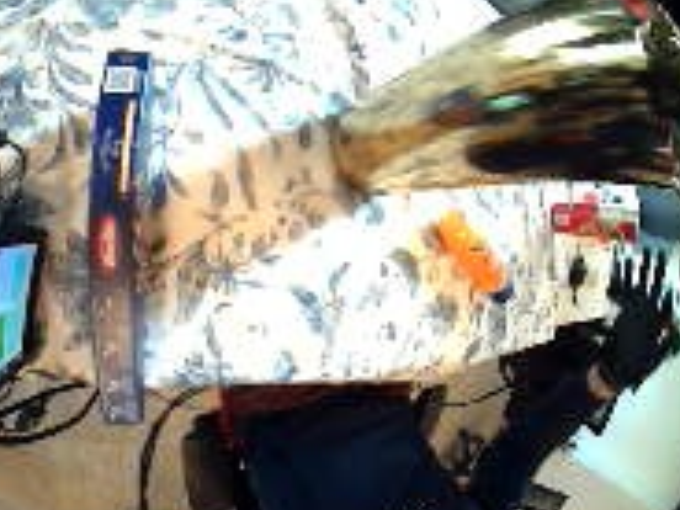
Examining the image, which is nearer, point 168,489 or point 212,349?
point 212,349

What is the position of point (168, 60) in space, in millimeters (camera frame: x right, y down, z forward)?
(-137, -180, 199)

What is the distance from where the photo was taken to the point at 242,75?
236 millimetres

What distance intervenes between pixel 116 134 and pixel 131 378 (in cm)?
16.4

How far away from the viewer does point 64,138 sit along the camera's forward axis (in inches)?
6.30

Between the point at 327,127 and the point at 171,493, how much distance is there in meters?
1.55

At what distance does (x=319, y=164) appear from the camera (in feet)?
0.93

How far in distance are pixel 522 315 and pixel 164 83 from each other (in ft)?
2.36

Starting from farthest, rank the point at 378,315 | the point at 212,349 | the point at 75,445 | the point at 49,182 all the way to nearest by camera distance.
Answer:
the point at 75,445, the point at 378,315, the point at 212,349, the point at 49,182

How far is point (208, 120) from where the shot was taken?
225mm

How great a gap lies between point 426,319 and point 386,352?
0.08 m

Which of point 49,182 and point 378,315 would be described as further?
point 378,315

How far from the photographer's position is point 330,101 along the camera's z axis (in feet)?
0.94

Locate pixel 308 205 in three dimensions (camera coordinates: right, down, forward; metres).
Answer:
(-0.029, -0.049, 0.282)

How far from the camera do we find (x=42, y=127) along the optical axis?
147 millimetres

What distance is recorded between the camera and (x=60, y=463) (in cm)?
62.5

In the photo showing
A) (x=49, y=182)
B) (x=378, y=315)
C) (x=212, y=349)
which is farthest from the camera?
(x=378, y=315)

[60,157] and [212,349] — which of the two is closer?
[60,157]

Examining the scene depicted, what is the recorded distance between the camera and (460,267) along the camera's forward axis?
1.372 ft

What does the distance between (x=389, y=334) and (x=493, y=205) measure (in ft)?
0.93

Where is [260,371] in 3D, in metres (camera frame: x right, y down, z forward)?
(-0.079, 0.121, 0.275)

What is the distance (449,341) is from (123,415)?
434 mm

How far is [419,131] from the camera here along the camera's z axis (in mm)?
188
